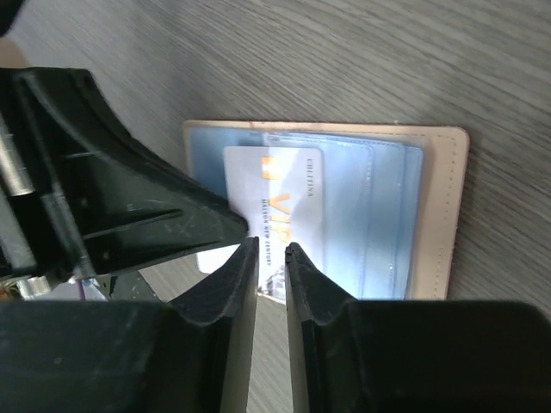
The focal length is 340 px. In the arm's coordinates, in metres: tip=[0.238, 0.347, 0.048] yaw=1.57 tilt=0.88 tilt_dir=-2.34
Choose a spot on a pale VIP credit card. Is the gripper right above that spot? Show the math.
Pale VIP credit card: pixel (274, 184)
Spot straight below the gripper: (302, 231)
Error right in the image ~ -0.016 m
Error up in the image ~ 0.022 m
Image right, in the arm's axes = (cos(yaw), sin(yaw)) = (cos(1.57), sin(1.57)) = (0.001, 1.000)
Image up, in the arm's axes = (-sin(yaw), cos(yaw)) = (-1.000, 0.001)
Move = error right * image right + error up * image up = -0.016 * (0.001, 1.000) + 0.022 * (-1.000, 0.001) = (-0.022, -0.016) m
New position = tip + move = (0.238, 0.347) + (-0.022, -0.016) = (0.216, 0.331) m
Length of the move = sqrt((-0.022)**2 + (-0.016)**2) = 0.027 m
Lined up (within 0.02 m)? 0.027 >= 0.02, so no
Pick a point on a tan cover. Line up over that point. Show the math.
Tan cover: pixel (444, 144)
Spot straight below the gripper: (302, 231)
Error right in the image ~ 0.058 m
Error up in the image ~ 0.048 m
Image right, in the arm's axes = (cos(yaw), sin(yaw)) = (cos(1.57), sin(1.57)) = (0.001, 1.000)
Image up, in the arm's axes = (-sin(yaw), cos(yaw)) = (-1.000, 0.001)
Move = error right * image right + error up * image up = 0.058 * (0.001, 1.000) + 0.048 * (-1.000, 0.001) = (-0.048, 0.058) m
New position = tip + move = (0.238, 0.347) + (-0.048, 0.058) = (0.190, 0.405) m
Length of the move = sqrt((-0.048)**2 + 0.058**2) = 0.075 m
Lined up before the move (within 0.02 m)? 0.075 >= 0.02, so no
